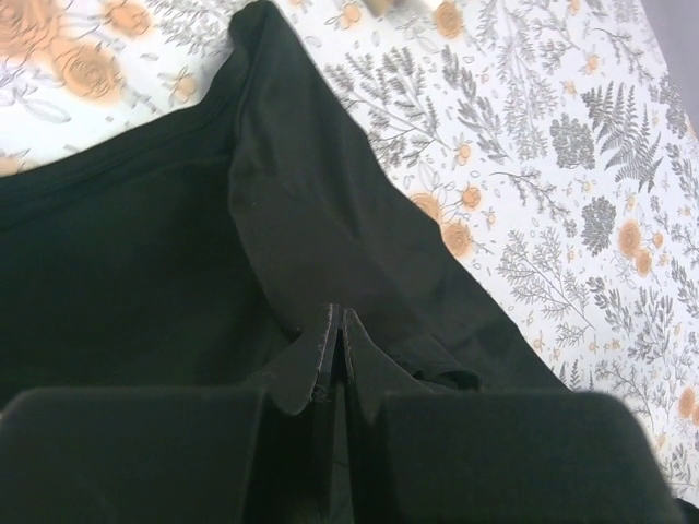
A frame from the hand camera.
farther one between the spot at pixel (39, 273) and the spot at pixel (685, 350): spot at pixel (685, 350)
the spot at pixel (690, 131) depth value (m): 0.51
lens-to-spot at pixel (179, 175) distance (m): 0.25
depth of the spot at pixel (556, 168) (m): 0.41
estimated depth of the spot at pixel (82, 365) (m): 0.24
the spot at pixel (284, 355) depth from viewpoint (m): 0.10
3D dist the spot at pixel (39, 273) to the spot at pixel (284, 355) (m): 0.20
